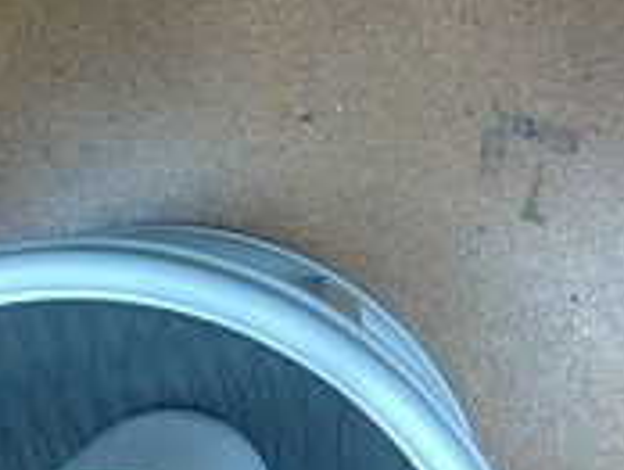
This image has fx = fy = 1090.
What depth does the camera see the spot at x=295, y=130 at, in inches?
approx. 20.2 in
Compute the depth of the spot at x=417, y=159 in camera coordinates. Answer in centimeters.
approx. 51.1 cm
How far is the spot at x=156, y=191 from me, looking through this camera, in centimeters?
approx. 51.7 cm
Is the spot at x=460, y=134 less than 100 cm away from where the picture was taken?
yes
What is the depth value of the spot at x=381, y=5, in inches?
approx. 20.0 in
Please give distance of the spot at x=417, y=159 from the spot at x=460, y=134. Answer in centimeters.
approx. 2.3 cm
